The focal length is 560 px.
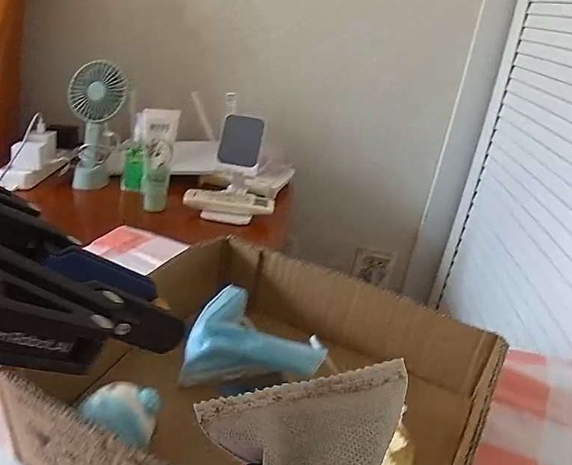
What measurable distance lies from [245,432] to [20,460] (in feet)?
0.765

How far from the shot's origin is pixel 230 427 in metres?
0.143

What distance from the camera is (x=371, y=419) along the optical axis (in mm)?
142

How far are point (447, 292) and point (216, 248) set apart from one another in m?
0.700

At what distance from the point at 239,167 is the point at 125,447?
620mm

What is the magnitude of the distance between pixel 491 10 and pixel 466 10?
45 mm

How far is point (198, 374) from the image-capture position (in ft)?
1.189

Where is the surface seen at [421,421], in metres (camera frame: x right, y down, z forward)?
(0.098, 0.135, 0.376)

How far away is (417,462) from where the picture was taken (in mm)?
332

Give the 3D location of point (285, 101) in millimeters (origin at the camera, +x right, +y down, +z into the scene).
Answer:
(-3, -246, 1021)

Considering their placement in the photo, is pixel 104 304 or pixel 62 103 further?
pixel 62 103

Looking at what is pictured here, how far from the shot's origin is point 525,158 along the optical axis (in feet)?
2.601

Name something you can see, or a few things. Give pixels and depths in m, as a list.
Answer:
- cardboard box (476, 431): 0.285 m

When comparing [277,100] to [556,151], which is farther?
[277,100]

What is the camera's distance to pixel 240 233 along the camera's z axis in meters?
0.791

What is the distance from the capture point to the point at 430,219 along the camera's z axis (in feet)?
3.554

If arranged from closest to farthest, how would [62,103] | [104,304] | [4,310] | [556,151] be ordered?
[4,310], [104,304], [556,151], [62,103]

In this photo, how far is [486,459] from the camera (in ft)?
1.171
